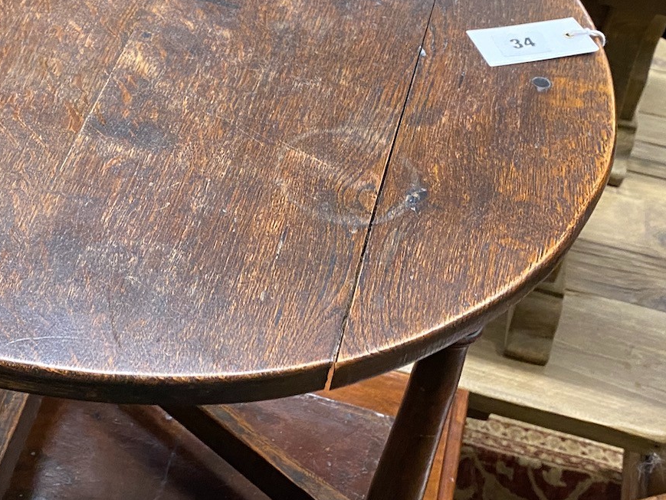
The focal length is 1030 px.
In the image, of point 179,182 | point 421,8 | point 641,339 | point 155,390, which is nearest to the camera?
point 155,390

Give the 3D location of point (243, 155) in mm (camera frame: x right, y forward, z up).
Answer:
(-67, 766, 71)

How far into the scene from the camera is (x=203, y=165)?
0.75 meters

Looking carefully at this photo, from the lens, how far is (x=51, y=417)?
54.6 inches

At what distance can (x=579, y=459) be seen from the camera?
1967 millimetres

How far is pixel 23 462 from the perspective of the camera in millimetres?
1318

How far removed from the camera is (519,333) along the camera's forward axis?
5.77 feet

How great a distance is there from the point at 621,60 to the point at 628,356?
0.49 metres

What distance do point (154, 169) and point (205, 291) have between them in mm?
121

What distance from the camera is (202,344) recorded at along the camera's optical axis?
2.08ft

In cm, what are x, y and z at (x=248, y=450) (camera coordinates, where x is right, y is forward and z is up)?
(-10, 124, -24)

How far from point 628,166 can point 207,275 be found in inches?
61.9

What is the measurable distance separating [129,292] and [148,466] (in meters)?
0.75

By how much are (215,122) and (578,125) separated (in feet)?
0.95

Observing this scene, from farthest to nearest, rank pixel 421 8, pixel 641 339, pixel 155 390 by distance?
1. pixel 641 339
2. pixel 421 8
3. pixel 155 390

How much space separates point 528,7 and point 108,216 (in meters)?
0.46

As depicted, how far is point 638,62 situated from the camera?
1801 millimetres

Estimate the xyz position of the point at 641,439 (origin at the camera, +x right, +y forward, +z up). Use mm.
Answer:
(476, 1713, -296)

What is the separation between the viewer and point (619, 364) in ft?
5.90

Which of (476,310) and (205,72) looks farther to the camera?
(205,72)

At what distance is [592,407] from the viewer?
1728 mm

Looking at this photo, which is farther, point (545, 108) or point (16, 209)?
point (545, 108)

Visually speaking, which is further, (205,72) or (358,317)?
(205,72)
